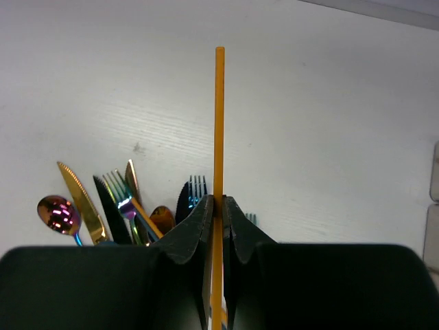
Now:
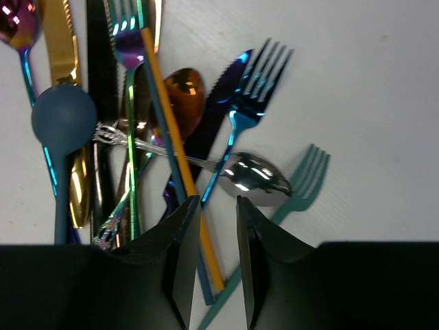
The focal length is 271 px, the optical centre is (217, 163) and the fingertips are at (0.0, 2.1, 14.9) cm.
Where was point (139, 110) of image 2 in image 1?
[143, 238]
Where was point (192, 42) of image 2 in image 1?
[156, 191]
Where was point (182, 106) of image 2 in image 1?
[163, 226]
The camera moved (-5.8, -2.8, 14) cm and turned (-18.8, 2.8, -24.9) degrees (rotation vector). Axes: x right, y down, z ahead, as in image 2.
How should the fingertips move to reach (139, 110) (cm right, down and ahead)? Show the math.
Match in image 1: (143, 238)
Lens distortion: small
Without the rotation = (143, 238) rotated by (18.8, -2.8, 24.9) degrees = (124, 110)
Disparity in x = 124 - 139 = -15 px
Pixels from centre = 124 - 217 = -93 px
Depth = (focal length * move right - pixels from centre * move ahead) / disparity = (271 * (-5.8) - (-93) * 14) / (-15) = (-1571.8 - (-1302)) / (-15) = -269.8 / (-15) = 18.0 cm
Right of the camera = (x - centre x) * depth / focal length = (139 - 217) * 18.0 / 271 = -5.2 cm
Down from the camera = (y - centre y) * depth / focal length = (110 - 163) * 18.0 / 271 = -3.5 cm
From the fingertips = (right, down, depth) - fingertips = (-5.2, -3.5, 18.0) - (0.0, 2.1, 14.9) = (-5.2, -5.6, 3.1) cm
Between the fingers? no
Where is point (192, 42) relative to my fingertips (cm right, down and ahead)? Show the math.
Match in image 1: (156, 191)
Lens distortion: small
Without the rotation = (156, 191) rotated by (18.8, -2.8, 24.9) degrees = (153, 70)
Disparity in x = 153 - 192 = -39 px
Pixels from centre = 153 - 217 = -64 px
Depth = (focal length * move right - pixels from centre * move ahead) / disparity = (271 * (-5.8) - (-64) * 14) / (-39) = (-1571.8 - (-896)) / (-39) = -675.8 / (-39) = 17.3 cm
Right of the camera = (x - centre x) * depth / focal length = (192 - 217) * 17.3 / 271 = -1.6 cm
Down from the camera = (y - centre y) * depth / focal length = (42 - 163) * 17.3 / 271 = -7.7 cm
From the fingertips = (right, down, depth) - fingertips = (-1.6, -7.7, 17.3) - (0.0, 2.1, 14.9) = (-1.6, -9.8, 2.4) cm
Between the fingers? no
